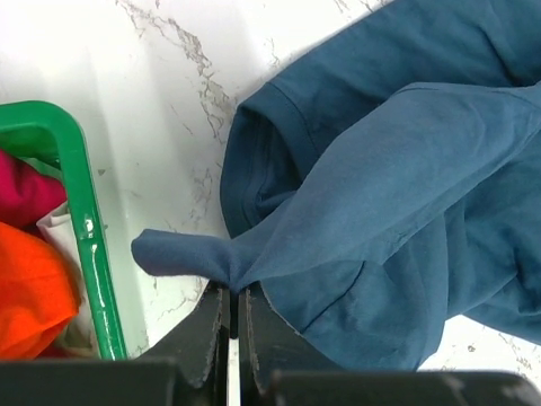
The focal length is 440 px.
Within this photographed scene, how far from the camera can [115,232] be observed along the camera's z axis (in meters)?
0.254

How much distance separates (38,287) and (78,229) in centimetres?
3.1

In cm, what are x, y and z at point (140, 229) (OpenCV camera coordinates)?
(-7.7, 1.6, 25.8)

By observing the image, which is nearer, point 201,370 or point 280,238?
point 201,370

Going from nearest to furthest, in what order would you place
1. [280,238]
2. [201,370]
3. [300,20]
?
[201,370] < [280,238] < [300,20]

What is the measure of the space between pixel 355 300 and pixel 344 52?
0.486 ft

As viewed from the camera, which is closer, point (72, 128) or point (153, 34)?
point (72, 128)

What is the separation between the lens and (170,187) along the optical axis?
0.261 m

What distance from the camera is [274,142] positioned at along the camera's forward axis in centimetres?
26.4

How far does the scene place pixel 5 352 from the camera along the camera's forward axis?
17.5 centimetres

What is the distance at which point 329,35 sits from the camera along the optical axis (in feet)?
0.926

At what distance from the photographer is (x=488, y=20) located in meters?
0.288

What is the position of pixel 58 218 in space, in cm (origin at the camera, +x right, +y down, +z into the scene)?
(-10.3, 0.7, 20.7)

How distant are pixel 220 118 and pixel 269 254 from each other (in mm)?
144

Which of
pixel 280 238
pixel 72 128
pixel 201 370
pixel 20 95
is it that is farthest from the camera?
pixel 20 95

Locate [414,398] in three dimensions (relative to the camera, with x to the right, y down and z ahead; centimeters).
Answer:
(1.1, 1.4, 3.2)

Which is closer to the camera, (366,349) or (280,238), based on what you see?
(280,238)

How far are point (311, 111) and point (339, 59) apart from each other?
38 millimetres

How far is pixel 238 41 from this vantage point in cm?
26.8

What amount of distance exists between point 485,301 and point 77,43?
0.976 ft

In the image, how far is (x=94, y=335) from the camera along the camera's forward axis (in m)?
0.229

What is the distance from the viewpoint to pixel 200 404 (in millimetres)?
42

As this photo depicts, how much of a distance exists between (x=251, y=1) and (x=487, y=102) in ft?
0.477
